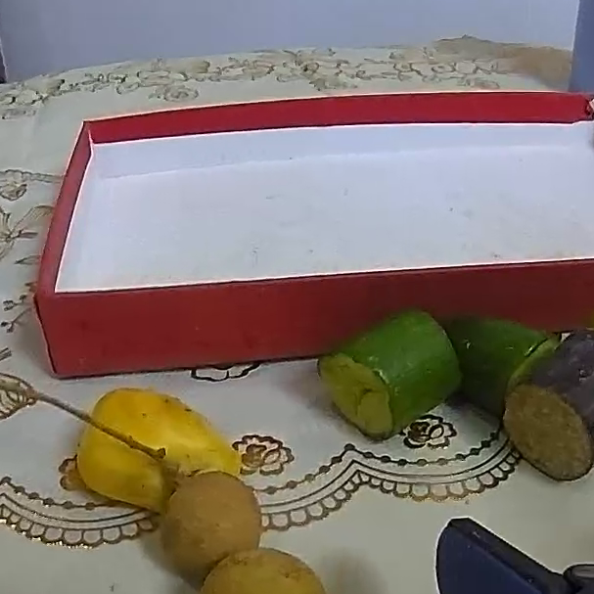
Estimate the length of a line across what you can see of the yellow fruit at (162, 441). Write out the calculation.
True span ≈ 3.2 cm
Edge pixels: (144, 507), (175, 398)
Apparent span = √((175 - 144)² + (507 - 398)²) = 113 px
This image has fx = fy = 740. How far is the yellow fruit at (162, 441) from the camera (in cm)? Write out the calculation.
Distance = focal length × true span / apparent span = 740 × 3.2 / 113 = 21.0 cm
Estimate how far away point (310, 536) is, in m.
0.197
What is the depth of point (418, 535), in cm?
19.3
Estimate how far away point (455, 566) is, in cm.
12.3
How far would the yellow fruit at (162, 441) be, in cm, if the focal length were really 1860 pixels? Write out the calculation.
Distance = focal length × true span / apparent span = 1860 × 3.2 / 113 = 52.7 cm
